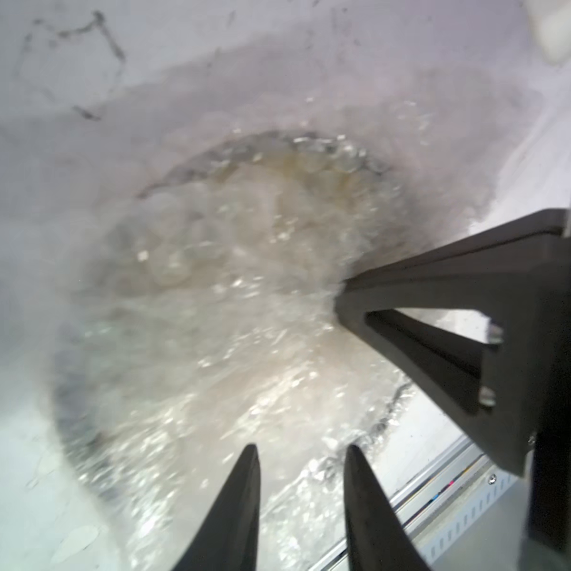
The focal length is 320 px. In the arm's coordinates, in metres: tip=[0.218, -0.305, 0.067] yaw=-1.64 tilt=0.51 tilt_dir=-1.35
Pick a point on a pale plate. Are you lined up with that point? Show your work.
Pale plate: at (232, 237)
Where the gripper would land: (257, 377)
Error right in the picture ≈ -0.007 m
Error up in the picture ≈ 0.057 m
Picture right, in the arm's axes = (cos(yaw), sin(yaw)) = (cos(-1.64), sin(-1.64)) = (-0.069, -0.998)
Picture up, in the arm's axes = (-sin(yaw), cos(yaw)) = (0.998, -0.069)
Move = error right × picture right + error up × picture up = -0.007 × (-0.069, -0.998) + 0.057 × (0.998, -0.069) = (0.057, 0.003) m
New position = tip + move = (0.218, -0.305) + (0.057, 0.003) = (0.275, -0.302) m
Distance to move = √(0.057² + 0.003²) = 0.057 m
Lined up (within 0.02 m)? 0.057 ≥ 0.02, so no
